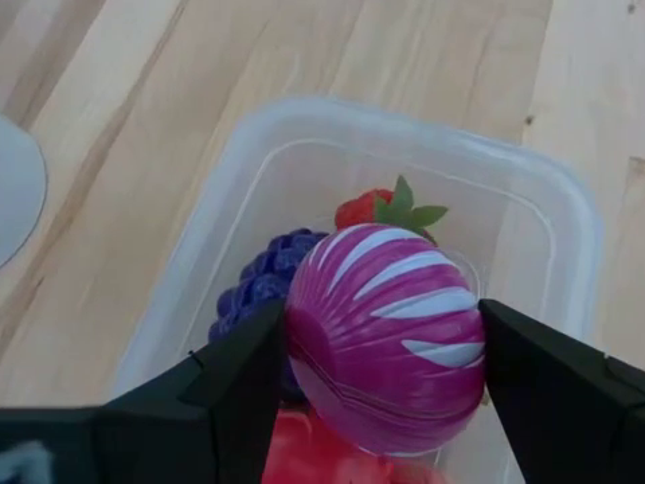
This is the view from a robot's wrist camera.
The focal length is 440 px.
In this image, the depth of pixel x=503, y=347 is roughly 88 millimetres.
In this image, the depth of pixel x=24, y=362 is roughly 188 millimetres.
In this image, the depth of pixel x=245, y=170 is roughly 152 millimetres.
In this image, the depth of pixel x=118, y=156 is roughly 217 millimetres.
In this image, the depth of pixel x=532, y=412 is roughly 78 millimetres.
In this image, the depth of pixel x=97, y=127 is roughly 224 millimetres.
